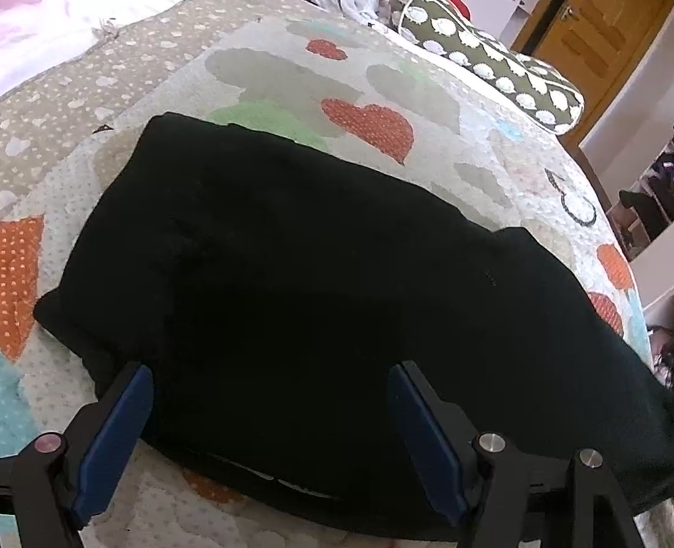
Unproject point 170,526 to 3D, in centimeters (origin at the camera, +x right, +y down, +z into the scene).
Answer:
(-5.5, 9.2, 10.5)

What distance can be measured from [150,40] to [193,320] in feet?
1.001

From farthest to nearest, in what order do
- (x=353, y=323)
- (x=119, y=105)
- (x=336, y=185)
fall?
(x=119, y=105), (x=336, y=185), (x=353, y=323)

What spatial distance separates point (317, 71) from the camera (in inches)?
13.36

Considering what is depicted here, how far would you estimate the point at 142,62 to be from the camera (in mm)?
250

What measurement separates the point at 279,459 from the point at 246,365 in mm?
37

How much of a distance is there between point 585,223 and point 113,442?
20.36 inches

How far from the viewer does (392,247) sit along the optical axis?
0.183 meters

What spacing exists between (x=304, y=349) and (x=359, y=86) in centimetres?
30.8

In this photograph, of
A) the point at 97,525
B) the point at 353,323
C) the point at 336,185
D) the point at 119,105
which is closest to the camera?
the point at 97,525

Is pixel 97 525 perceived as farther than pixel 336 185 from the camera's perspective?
No

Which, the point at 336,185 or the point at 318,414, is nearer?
the point at 318,414

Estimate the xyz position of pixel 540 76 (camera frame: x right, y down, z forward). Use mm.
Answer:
(395, -353, 561)

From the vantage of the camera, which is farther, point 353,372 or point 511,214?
point 511,214

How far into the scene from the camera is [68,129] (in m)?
0.182

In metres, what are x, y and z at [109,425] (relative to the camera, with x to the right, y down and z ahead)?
(-0.051, 0.036, 0.072)

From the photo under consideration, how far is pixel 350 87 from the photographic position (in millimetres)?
347

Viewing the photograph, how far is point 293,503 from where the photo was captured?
0.123m

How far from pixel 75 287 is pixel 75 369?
35 millimetres

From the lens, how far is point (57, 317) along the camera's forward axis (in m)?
0.115

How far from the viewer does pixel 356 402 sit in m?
0.141

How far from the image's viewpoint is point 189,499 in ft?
0.371

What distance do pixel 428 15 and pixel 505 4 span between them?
1595mm
